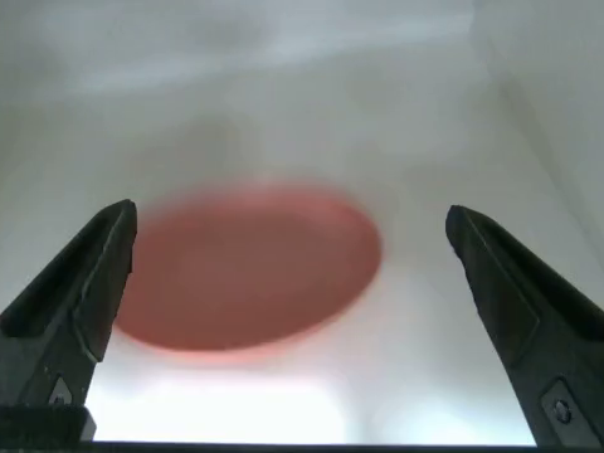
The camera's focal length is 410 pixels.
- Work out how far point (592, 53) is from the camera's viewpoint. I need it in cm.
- 25.1 centimetres
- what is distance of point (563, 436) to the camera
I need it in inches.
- 3.1 inches
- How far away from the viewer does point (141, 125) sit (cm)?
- 44.3 centimetres
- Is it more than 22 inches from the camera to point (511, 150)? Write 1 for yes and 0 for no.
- 0
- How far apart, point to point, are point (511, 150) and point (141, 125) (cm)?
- 36.2 centimetres
